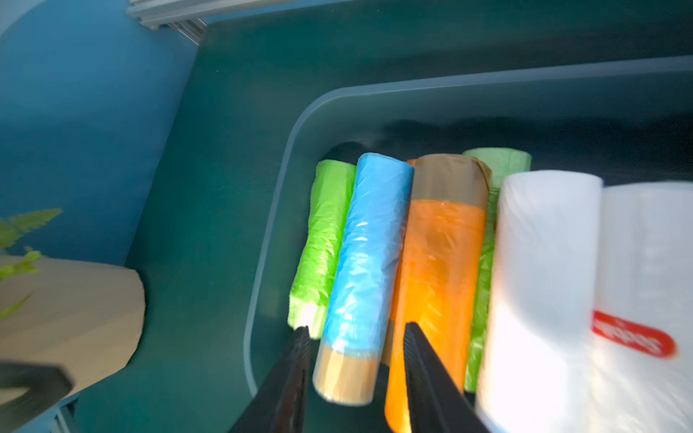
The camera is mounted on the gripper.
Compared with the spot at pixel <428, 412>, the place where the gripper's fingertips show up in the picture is higher.
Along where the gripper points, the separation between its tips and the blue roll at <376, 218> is 7.2 centimetres.
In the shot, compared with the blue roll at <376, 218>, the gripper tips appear lower.
